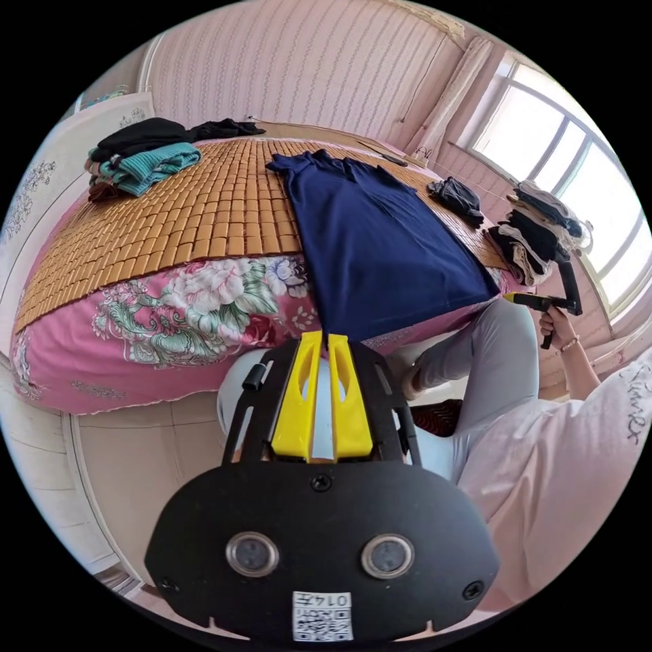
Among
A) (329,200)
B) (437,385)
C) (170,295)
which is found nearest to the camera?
(170,295)

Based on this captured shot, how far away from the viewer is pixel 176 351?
0.583ft

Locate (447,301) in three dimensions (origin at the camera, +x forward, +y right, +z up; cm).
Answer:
(30.8, 21.7, 5.8)

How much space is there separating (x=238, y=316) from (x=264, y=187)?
30.6 centimetres

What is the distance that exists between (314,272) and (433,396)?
81.4 centimetres

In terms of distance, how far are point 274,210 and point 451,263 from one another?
0.37 meters

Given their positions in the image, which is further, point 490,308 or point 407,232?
point 490,308

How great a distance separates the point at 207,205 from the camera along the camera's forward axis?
252mm

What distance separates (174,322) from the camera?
176mm

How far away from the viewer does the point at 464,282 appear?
0.33m

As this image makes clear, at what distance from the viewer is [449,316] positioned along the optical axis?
1.271 ft

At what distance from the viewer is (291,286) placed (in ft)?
0.75

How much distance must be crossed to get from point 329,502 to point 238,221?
13.10 inches

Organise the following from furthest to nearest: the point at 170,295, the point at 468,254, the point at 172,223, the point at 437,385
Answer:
the point at 437,385 → the point at 468,254 → the point at 172,223 → the point at 170,295

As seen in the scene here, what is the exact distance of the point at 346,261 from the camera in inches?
9.96

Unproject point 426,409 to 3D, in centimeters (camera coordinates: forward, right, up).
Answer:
(47.3, 27.5, -21.6)

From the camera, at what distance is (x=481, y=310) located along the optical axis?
44.4 centimetres

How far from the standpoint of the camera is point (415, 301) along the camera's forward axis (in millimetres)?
280

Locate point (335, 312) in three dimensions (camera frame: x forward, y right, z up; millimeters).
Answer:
(232, 8, 26)

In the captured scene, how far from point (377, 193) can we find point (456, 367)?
0.59 metres

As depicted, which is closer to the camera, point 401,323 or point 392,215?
point 401,323

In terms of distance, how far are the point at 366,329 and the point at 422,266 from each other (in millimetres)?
165
